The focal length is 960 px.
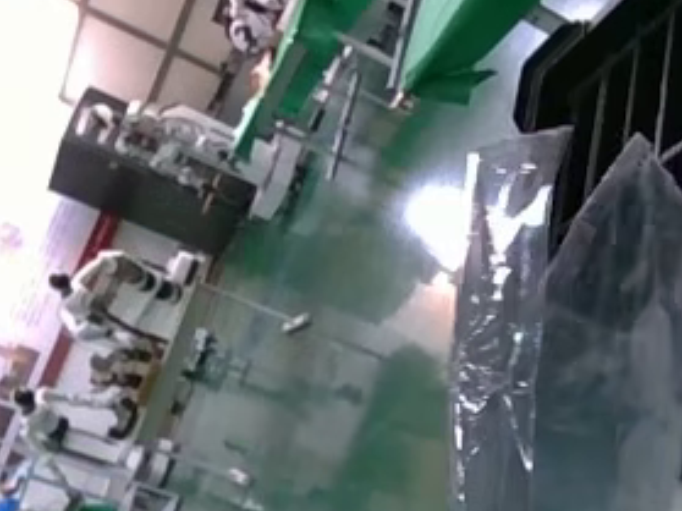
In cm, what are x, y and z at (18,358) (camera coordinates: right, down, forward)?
(-253.6, 83.4, 788.5)

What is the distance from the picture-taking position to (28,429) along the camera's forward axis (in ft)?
22.070

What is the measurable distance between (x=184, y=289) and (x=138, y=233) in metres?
3.930

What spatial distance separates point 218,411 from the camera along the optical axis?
6.815 metres

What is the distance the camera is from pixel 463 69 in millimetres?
1961

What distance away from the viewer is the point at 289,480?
4.604 meters

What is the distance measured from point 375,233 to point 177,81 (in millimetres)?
4508

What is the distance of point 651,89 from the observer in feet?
2.177

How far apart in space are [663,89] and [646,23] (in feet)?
0.260

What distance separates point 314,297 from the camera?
5.573 metres

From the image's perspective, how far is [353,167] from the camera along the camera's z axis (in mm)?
5991

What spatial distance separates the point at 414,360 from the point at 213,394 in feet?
12.201

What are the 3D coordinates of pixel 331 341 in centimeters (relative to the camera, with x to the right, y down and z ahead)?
(-4.2, 43.9, 487.8)

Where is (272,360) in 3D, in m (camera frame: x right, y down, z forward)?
(-0.406, 0.649, 5.906)

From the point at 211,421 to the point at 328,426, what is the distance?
2.703 meters

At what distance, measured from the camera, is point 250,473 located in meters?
5.383

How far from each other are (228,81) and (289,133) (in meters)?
2.459

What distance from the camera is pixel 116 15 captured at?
8.540 m
